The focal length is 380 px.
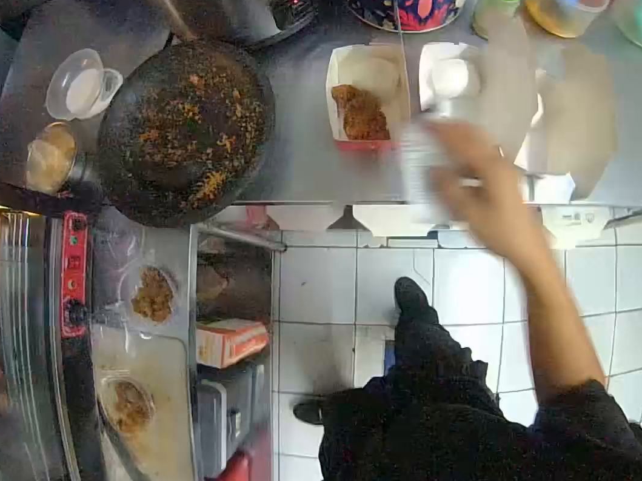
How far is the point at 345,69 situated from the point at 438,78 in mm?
163

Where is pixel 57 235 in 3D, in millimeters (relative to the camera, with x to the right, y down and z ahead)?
(-458, -3, 533)

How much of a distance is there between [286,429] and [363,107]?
128.0 cm

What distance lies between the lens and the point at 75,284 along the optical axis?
57.4 cm

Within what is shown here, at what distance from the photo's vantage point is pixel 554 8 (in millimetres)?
534

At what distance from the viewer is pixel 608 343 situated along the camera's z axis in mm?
1226

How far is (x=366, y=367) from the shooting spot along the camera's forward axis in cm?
139.9

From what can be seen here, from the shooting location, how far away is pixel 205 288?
50.67 inches

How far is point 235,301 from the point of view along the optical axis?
4.384 feet

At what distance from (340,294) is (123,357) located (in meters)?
0.915

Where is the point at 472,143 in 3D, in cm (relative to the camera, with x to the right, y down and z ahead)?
(13.5, -8.5, 30.4)

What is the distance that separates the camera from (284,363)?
4.643 feet

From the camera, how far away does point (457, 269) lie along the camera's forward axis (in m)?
1.386

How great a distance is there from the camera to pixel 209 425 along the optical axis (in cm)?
93.7

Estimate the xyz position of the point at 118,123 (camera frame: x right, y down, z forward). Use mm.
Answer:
(-380, -217, 603)

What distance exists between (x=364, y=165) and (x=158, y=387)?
64.7cm
